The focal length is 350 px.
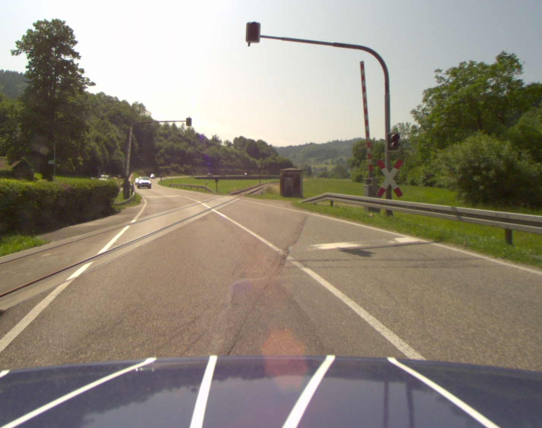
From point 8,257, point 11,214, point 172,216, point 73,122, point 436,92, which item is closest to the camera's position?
point 8,257

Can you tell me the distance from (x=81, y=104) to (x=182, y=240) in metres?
58.1

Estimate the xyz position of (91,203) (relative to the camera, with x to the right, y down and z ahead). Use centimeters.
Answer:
(-711, -40, 1256)

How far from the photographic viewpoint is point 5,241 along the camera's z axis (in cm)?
810

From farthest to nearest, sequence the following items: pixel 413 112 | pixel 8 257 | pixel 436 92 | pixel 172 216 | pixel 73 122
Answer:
pixel 73 122 → pixel 413 112 → pixel 436 92 → pixel 172 216 → pixel 8 257

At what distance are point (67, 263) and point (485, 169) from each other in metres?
24.9

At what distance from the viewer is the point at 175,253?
741 centimetres

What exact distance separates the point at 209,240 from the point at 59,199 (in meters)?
5.64

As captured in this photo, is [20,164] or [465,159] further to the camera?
[20,164]

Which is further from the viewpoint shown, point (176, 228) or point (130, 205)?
point (130, 205)

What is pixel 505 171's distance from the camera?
23.2 metres

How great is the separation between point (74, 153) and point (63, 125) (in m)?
5.61

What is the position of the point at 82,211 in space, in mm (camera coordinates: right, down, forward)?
(-7476, -63, 12533)

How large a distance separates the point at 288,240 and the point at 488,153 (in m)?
20.9

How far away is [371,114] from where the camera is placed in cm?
1230

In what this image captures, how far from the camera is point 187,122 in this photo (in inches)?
995

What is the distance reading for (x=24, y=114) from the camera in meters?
45.0

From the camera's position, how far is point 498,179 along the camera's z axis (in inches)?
909

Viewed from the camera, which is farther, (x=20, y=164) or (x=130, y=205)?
(x=20, y=164)

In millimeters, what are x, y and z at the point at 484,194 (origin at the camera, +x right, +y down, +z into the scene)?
(12400, -1335, 23378)

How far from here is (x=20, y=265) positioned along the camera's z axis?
604 cm

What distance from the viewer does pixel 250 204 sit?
1934 centimetres

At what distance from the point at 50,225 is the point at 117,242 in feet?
12.3
